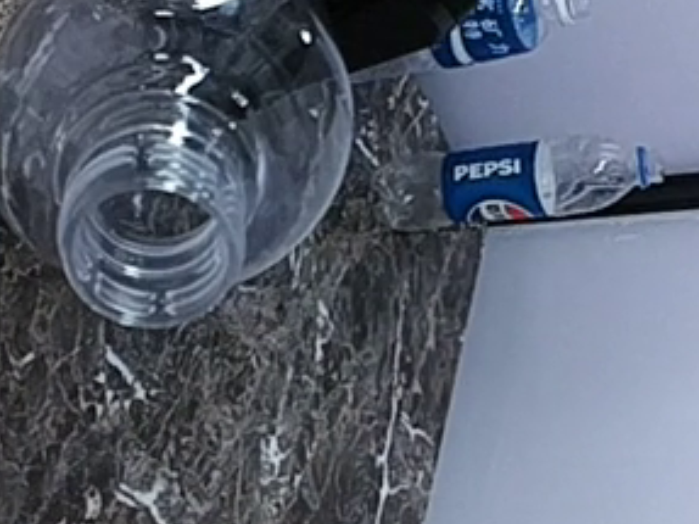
Query: With respect to the plain bottle located at (164, 106), where is the Pepsi-labelled bottle located at (568, 176) in depth from the camera: farther or closer?
Result: farther
Query: To put the plain bottle located at (164, 106) where the Pepsi-labelled bottle located at (568, 176) is, should it go right or left in the photo?
Result: right
Query: Does the width of the Pepsi-labelled bottle located at (568, 176) exceed 30 mm? Yes or no?
Result: yes
